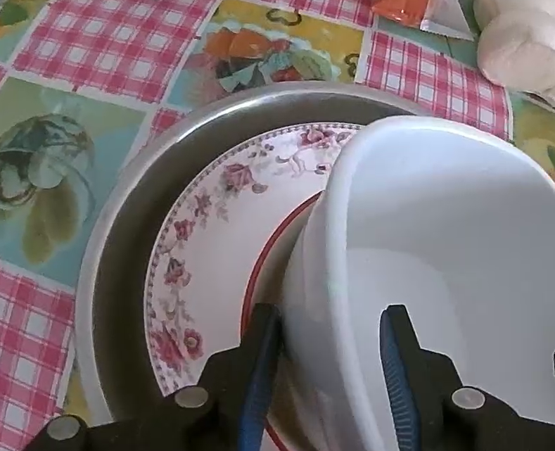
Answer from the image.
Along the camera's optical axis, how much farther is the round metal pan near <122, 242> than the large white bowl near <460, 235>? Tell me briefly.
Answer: Close to 24 mm.
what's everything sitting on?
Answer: a patterned tablecloth
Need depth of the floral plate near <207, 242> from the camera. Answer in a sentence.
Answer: I'd estimate 192 mm.
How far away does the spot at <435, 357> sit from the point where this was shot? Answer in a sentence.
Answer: I'd say 90 mm.
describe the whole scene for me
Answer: A black two-fingered gripper is pinching the rim of a tilted white bowl. The bowl is over a flower-patterned plate inside a round metal pan, all on a colourful patterned tablecloth. Something orange and a pale rounded object are partly visible along the top edge.
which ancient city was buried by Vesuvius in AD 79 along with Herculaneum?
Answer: Pompeii
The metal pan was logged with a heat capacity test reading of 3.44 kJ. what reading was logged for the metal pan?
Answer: The logged reading for the metal pan was 3.44 kJ.
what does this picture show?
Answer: A gripper holding a white bowl by its rim above a floral plate in a metal pan.
